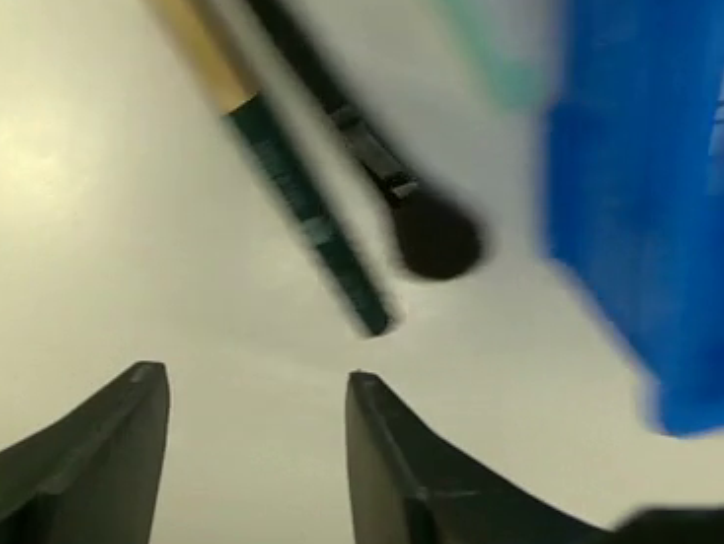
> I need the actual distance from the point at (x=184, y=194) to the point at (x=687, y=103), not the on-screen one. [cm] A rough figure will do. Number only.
14
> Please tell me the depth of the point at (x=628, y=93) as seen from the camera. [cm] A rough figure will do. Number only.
18
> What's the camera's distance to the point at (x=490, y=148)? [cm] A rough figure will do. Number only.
24
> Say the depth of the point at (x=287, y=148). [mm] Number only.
221
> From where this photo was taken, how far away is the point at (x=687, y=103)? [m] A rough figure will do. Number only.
0.16
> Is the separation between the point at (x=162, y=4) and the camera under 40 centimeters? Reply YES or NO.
YES
